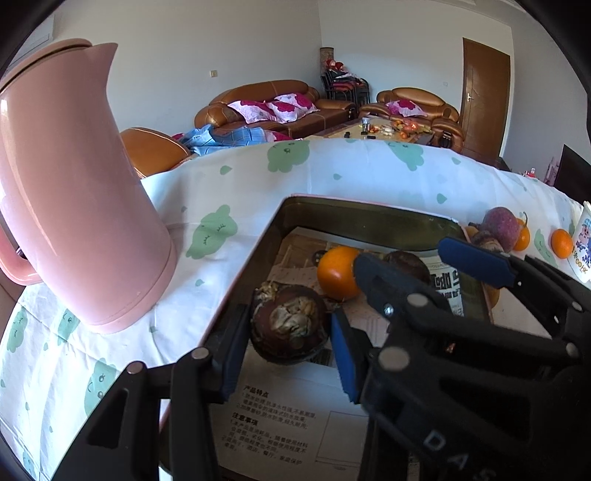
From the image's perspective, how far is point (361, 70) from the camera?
9.459ft

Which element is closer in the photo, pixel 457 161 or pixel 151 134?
pixel 457 161

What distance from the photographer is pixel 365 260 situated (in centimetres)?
9.8

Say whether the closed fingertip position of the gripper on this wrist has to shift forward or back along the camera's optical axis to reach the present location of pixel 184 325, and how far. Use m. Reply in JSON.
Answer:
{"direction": "forward", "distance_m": 0.023}

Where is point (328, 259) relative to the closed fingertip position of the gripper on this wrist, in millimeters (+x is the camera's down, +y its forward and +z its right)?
(-30, 18, 26)

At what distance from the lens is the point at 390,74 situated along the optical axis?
266.6cm

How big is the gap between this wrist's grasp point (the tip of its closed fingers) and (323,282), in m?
0.034

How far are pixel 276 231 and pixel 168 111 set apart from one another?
2.464m

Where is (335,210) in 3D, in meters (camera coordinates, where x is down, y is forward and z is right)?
(-0.034, 0.180, 0.038)

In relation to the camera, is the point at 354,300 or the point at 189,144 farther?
the point at 189,144

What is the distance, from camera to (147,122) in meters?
1.634

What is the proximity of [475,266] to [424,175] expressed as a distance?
0.155 m

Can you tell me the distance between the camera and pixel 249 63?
2144 millimetres

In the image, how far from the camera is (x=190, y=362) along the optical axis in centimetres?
6.8

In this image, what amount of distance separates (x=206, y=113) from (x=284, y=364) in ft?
8.313

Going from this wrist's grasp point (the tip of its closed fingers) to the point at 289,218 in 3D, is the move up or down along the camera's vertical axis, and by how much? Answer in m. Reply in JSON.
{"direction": "up", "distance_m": 0.065}

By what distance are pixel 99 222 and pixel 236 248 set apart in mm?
124

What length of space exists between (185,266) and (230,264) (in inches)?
1.93

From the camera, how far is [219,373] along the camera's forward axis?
6.8cm

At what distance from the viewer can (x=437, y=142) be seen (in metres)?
2.264

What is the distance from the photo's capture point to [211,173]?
230 millimetres

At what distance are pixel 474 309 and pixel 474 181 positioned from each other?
0.590 ft

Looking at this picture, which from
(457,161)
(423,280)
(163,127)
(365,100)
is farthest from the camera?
(365,100)

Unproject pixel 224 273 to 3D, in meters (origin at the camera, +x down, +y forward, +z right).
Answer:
(0.017, 0.186, -0.054)

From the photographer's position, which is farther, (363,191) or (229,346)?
(363,191)

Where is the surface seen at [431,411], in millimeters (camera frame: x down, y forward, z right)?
(34, 32, 31)

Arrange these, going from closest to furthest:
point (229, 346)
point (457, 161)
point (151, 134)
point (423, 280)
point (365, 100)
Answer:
point (229, 346)
point (423, 280)
point (457, 161)
point (151, 134)
point (365, 100)
